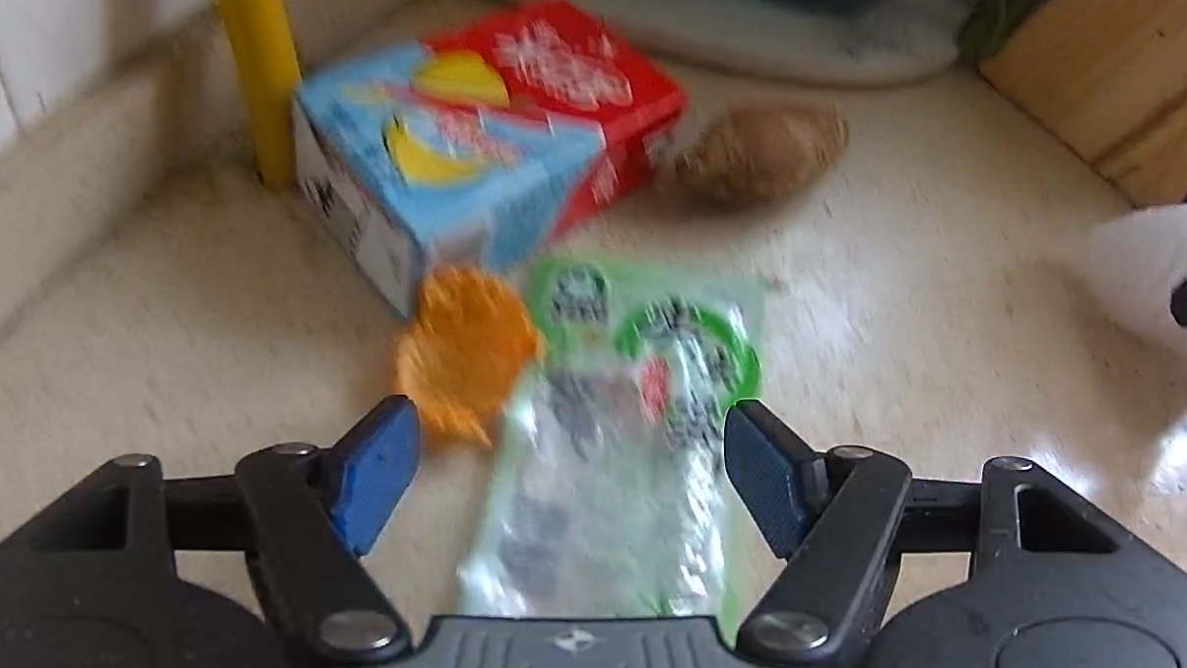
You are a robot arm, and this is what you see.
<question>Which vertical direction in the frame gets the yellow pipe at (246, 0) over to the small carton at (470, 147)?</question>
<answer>Down.</answer>
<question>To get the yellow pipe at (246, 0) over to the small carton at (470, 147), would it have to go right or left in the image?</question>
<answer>Right.</answer>
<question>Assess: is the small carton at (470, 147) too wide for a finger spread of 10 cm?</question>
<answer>No.</answer>
